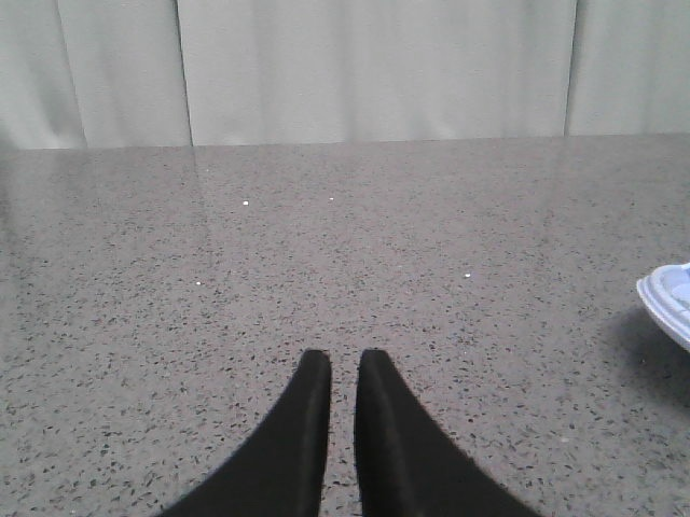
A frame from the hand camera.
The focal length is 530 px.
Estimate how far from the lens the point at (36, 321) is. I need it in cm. 29.1 cm
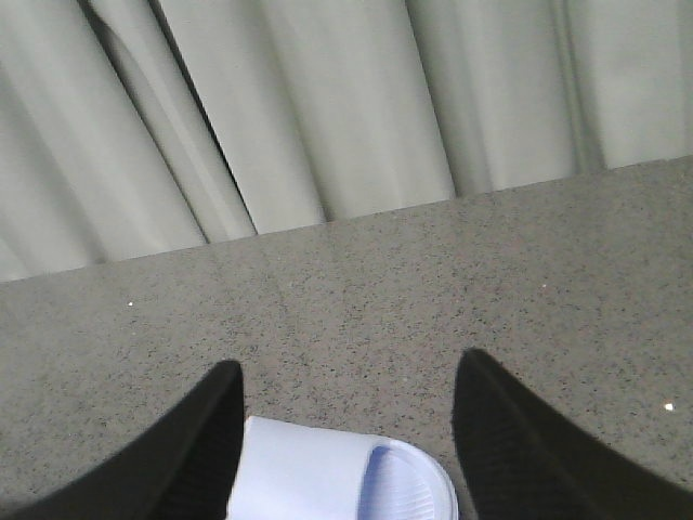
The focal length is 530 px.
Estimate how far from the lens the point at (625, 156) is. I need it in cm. 59.7 cm
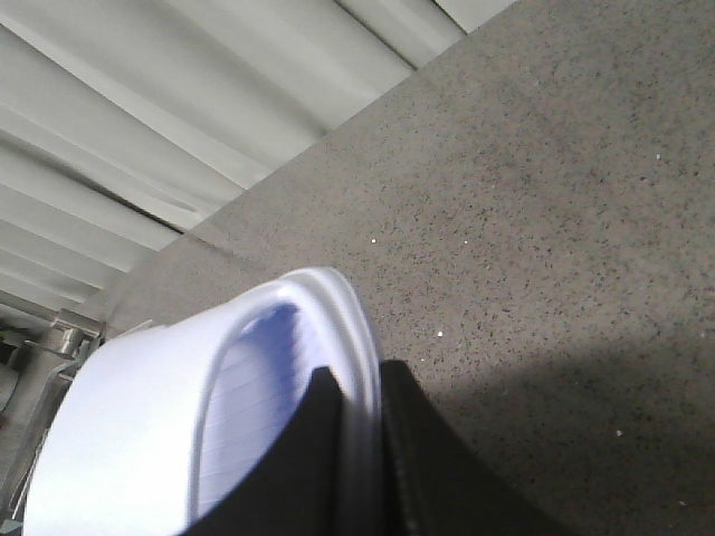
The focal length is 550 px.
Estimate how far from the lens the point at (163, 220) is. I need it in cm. 104.8 cm
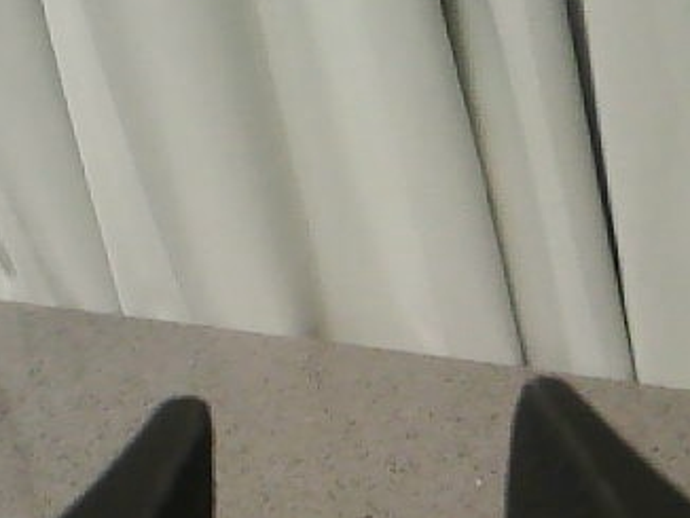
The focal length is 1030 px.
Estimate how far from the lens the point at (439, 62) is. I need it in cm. 62.7 cm
